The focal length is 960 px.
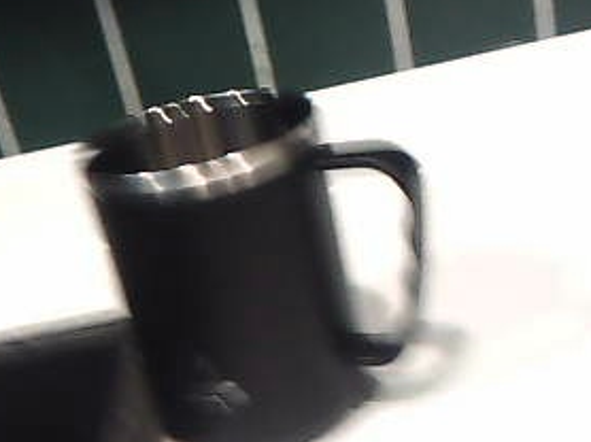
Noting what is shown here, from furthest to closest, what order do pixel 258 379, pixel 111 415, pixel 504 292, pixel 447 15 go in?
pixel 447 15, pixel 504 292, pixel 111 415, pixel 258 379

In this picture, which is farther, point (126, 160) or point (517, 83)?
point (517, 83)

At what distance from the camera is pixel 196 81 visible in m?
0.553

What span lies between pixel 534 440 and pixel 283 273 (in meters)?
0.098

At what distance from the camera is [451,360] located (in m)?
0.372

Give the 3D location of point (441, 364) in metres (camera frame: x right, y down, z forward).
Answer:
(0.056, 0.055, 0.372)

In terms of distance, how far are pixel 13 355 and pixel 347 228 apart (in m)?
0.184

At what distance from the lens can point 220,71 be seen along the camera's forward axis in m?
0.551

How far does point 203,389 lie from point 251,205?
0.220 ft

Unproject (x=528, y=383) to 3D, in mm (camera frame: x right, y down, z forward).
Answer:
(83, 58, 349)

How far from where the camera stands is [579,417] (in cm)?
32.5

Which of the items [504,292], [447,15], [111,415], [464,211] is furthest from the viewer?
[447,15]

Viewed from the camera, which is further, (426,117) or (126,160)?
(426,117)

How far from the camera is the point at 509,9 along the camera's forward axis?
547 mm

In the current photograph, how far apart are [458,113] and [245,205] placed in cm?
27.1

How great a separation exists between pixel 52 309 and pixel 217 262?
0.204 meters

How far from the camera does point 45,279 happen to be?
0.526 meters

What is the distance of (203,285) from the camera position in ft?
1.031

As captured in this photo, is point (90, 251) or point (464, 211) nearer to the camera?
point (464, 211)

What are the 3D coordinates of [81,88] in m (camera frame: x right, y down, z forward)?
(-0.122, -0.076, 0.551)

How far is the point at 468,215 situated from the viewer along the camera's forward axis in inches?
19.51

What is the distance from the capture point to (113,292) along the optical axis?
49.2 cm

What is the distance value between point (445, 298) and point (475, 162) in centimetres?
15.9
